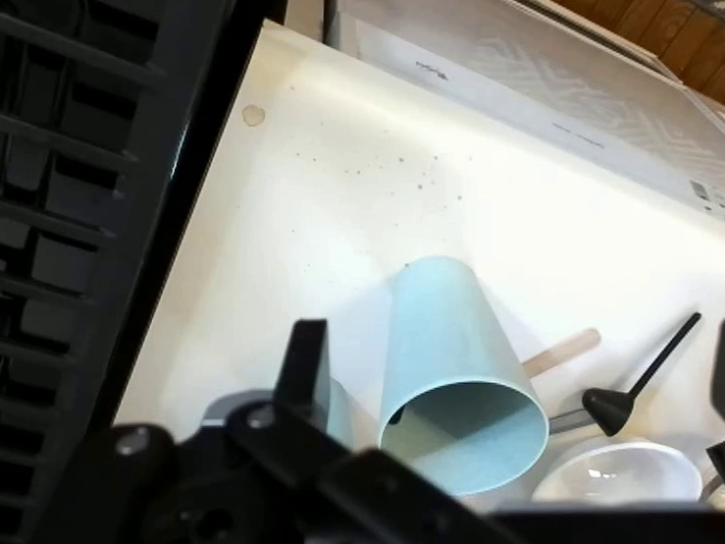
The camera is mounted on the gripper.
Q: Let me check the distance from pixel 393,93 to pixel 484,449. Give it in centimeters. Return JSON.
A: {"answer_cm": 21}
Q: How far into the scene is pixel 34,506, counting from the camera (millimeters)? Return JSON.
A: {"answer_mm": 545}
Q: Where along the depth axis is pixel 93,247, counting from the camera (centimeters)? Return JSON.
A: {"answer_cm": 43}
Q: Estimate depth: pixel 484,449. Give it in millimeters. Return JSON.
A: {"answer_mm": 411}
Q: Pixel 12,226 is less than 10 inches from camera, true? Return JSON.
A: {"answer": false}
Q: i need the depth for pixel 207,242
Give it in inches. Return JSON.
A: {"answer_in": 18}
